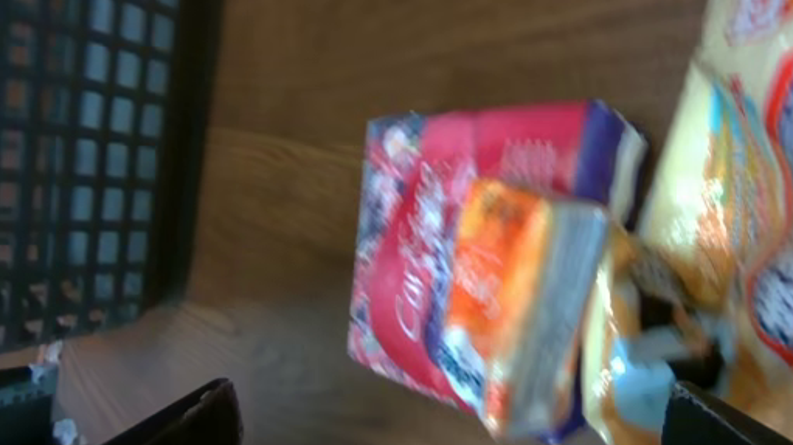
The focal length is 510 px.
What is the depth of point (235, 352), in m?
0.424
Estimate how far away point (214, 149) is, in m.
0.459
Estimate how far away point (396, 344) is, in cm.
23.0
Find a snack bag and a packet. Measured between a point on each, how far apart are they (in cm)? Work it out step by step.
Snack bag: pixel (531, 236), depth ≈ 14.4 cm
Packet: pixel (782, 217), depth ≈ 14.6 cm
Gap across the image ≈ 7.4 cm
Depth gap = 14.6 - 14.4 = 0.2 cm
Distance = sqrt(gap across the image^2 + depth gap^2) = sqrt(7.4^2 + 0.2^2) = 7.4 cm
